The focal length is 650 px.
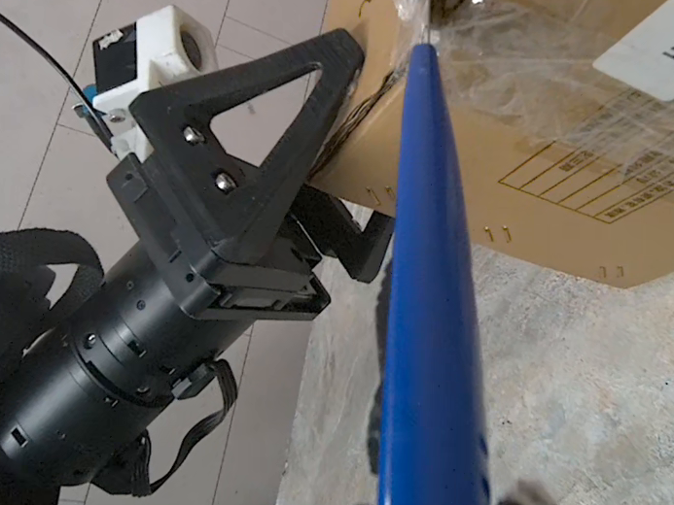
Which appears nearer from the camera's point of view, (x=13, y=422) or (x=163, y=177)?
(x=163, y=177)

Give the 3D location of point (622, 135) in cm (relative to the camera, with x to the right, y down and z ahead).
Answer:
(9.6, -3.6, 20.6)

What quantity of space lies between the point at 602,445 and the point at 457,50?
0.223 meters

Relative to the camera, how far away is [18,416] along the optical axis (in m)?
0.285

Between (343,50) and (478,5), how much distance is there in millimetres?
72

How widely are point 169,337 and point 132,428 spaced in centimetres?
4.7

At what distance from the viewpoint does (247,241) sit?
0.226 m

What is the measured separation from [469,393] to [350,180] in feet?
0.569

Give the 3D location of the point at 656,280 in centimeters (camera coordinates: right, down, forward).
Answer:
(15.7, 1.3, 30.5)

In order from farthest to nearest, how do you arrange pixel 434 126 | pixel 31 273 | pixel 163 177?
pixel 31 273, pixel 163 177, pixel 434 126

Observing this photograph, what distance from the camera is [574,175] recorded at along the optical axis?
0.231 meters

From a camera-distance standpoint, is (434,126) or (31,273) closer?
(434,126)

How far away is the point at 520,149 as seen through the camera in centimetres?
22.0

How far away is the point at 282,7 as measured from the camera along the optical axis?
84.3 centimetres

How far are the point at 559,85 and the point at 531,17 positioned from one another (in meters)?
0.031

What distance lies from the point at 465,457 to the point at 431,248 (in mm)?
29

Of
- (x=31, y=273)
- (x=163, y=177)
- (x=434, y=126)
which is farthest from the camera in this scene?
(x=31, y=273)

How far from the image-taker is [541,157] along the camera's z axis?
223 mm

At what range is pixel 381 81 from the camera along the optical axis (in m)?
0.205

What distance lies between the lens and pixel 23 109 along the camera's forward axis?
2.393 ft

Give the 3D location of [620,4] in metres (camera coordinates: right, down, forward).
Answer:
(0.073, -0.059, 0.153)

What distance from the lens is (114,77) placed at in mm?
293

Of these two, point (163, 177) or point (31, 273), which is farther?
point (31, 273)
